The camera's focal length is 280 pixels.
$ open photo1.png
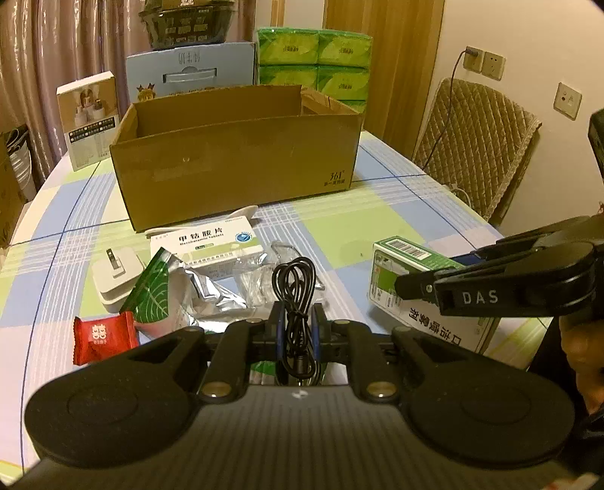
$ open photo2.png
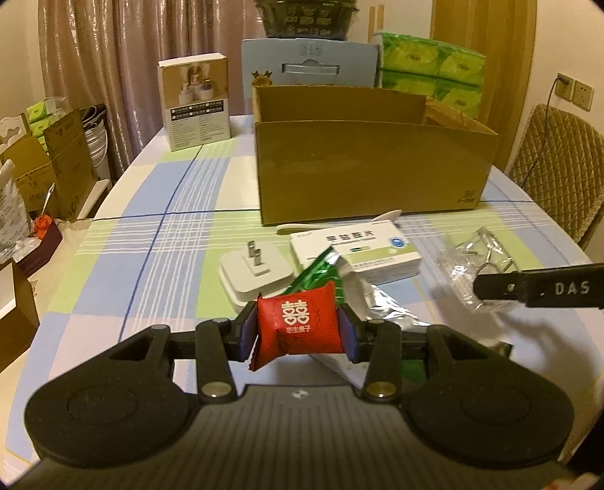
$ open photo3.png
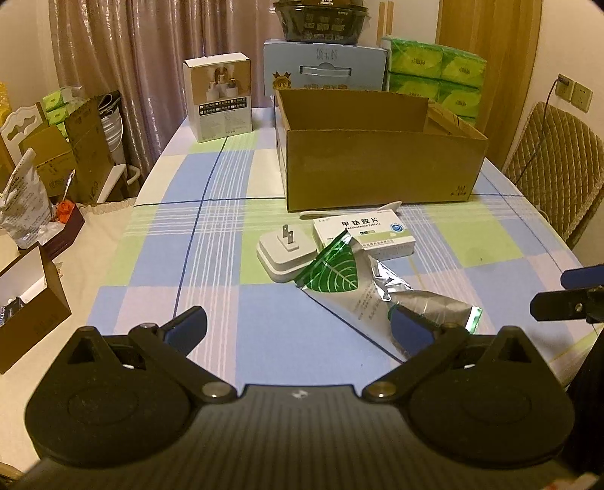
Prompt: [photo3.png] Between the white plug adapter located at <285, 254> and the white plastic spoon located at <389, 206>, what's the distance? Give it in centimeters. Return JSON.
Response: {"estimate_cm": 18.1}

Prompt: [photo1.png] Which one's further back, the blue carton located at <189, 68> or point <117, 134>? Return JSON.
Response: {"estimate": "blue carton located at <189, 68>"}

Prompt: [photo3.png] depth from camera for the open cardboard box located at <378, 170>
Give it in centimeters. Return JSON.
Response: {"estimate_cm": 38.9}

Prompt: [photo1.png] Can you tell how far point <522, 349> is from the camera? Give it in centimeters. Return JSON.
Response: {"estimate_cm": 22.9}

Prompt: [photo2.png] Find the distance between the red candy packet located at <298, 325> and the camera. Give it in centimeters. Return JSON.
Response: {"estimate_cm": 12.2}

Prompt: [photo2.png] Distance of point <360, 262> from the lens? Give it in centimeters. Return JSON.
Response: {"estimate_cm": 26.6}

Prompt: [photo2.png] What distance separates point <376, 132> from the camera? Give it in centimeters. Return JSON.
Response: {"estimate_cm": 28.3}

